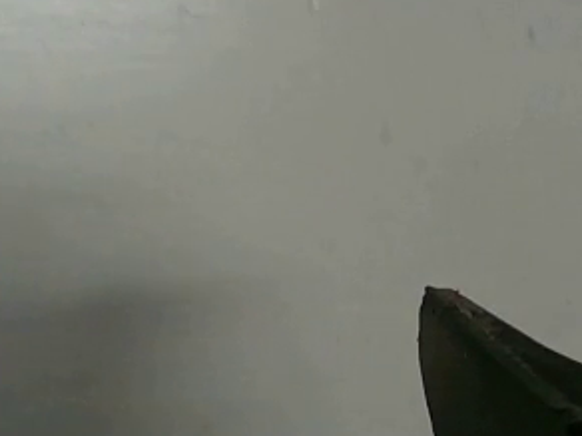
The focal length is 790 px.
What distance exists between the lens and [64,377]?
246 millimetres

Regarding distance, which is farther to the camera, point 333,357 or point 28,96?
point 333,357

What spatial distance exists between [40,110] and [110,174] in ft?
0.094

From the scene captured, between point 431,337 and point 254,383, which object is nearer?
point 431,337

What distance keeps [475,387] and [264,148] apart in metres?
0.155

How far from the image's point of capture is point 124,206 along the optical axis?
244mm

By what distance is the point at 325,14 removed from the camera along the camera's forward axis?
26.0cm

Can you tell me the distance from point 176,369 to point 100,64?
0.338 feet

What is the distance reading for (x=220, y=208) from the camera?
25.7 centimetres

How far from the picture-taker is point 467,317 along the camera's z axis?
0.126m

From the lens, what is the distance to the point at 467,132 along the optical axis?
0.290 metres

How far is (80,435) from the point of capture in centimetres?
25.2

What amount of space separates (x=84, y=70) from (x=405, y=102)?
0.112 metres

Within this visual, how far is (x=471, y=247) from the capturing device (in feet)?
0.986

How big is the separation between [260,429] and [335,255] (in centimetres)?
6.7

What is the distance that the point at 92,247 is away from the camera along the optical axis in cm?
24.3

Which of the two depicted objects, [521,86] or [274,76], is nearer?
[274,76]

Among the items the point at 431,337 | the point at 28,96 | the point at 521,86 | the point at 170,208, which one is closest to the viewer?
the point at 431,337

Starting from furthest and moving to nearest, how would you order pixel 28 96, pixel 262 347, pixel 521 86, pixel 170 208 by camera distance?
pixel 521 86 → pixel 262 347 → pixel 170 208 → pixel 28 96

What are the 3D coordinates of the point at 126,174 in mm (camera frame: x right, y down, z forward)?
(-52, -14, 243)

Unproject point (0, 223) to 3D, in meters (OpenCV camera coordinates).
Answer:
(-0.088, 0.002, 0.230)

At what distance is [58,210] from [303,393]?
4.35 inches

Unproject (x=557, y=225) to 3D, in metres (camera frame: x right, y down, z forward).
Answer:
(0.103, 0.003, 0.315)
